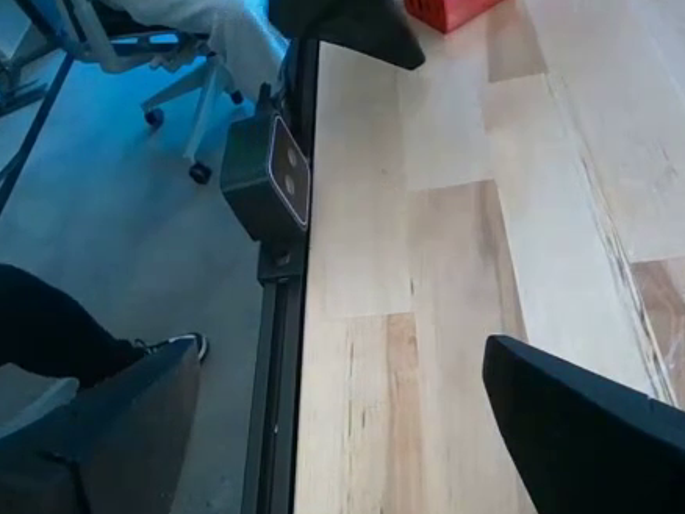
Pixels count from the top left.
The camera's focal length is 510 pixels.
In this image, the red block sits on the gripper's right.
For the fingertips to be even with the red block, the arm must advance 25.2 cm.
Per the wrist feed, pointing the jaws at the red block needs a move up.
